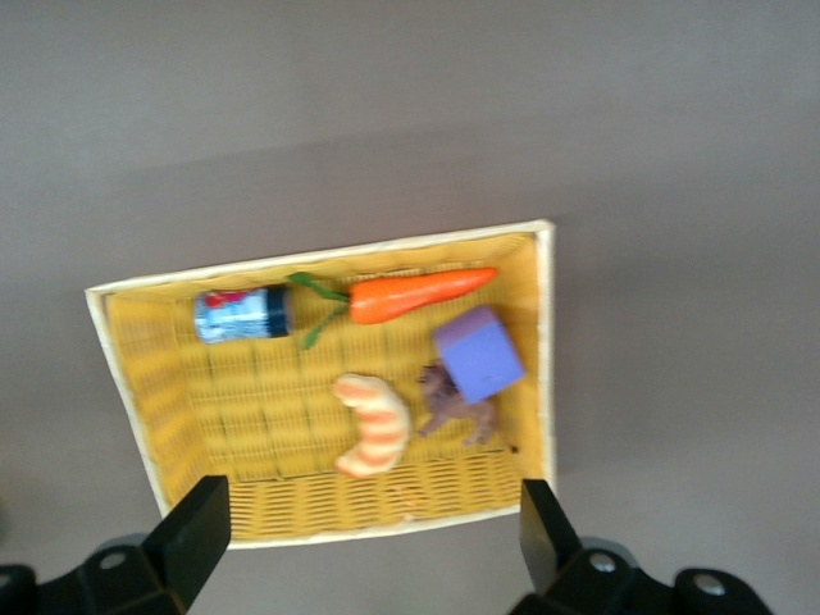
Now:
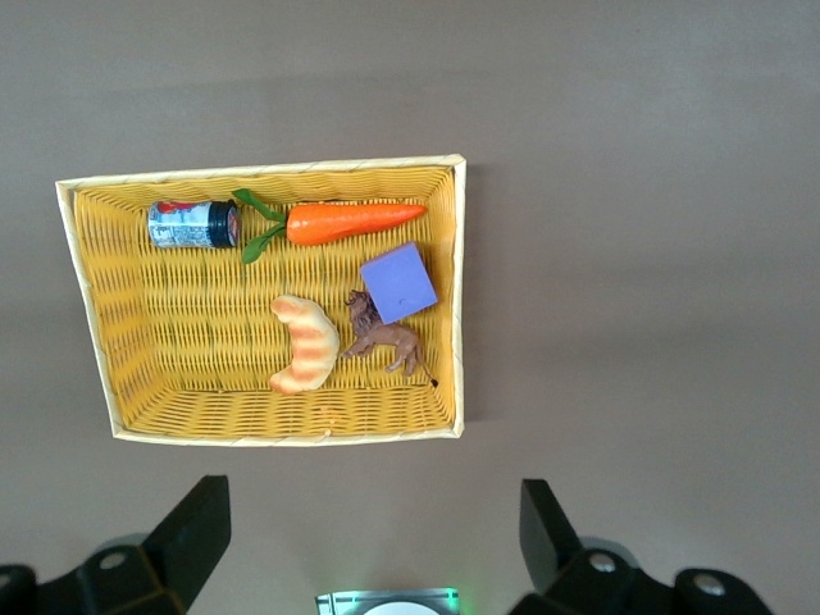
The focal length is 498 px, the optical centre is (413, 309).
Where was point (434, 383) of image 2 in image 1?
[514, 450]
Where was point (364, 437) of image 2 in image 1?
[450, 519]
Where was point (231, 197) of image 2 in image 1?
[283, 281]
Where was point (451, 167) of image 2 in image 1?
[535, 233]
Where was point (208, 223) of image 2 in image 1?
[263, 316]
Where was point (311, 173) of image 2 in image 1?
[381, 253]
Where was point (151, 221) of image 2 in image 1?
[199, 319]
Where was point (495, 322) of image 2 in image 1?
[570, 378]
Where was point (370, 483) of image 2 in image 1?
[445, 551]
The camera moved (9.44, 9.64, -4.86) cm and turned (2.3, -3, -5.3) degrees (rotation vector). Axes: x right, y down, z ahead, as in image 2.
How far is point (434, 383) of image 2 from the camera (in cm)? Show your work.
In image 1: (514, 450)
Lens distortion: small
Without the rotation = (514, 450) rotated by (-2.3, 3, 5.3) degrees = (528, 484)
Disparity in y = 484 − 383 = 101 px
Pixels from centre = 484 − 309 = 175 px
Depth = (focal length × move down − pixels from centre × move ahead) / disparity = (498 × 9.64 − 175 × (-4.86)) / 101 = (4800.72 − (-850.5)) / 101 = 5651.22 / 101 = 56.0 cm
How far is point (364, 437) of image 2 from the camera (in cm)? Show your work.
In image 1: (450, 519)
Lens distortion: small
Without the rotation = (450, 519) rotated by (-2.3, 3, 5.3) degrees = (456, 548)
Disparity in y = 548 − 437 = 111 px
Pixels from centre = 548 − 309 = 239 px
Depth = (focal length × move down − pixels from centre × move ahead) / disparity = (498 × 9.64 − 239 × (-4.86)) / 111 = (4800.72 − (-1161.54)) / 111 = 5962.26 / 111 = 53.7 cm
